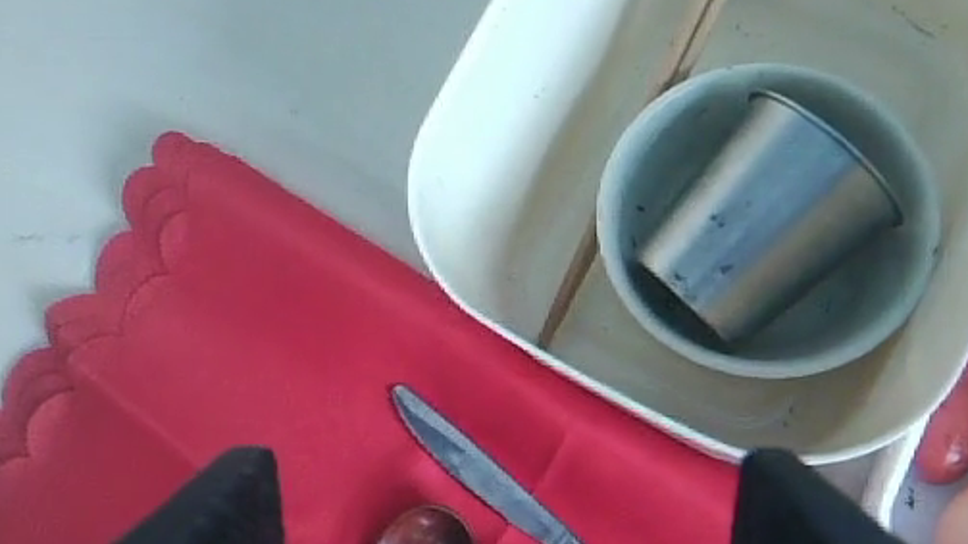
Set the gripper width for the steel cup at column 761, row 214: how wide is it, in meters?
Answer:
0.058 m
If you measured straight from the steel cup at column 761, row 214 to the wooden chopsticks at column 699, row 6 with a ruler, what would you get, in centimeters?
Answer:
14.6 cm
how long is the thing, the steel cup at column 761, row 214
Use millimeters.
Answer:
82 mm
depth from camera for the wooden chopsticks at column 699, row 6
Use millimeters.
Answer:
452 mm
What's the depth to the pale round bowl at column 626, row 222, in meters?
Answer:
0.390 m
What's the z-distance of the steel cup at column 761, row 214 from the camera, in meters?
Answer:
0.348 m
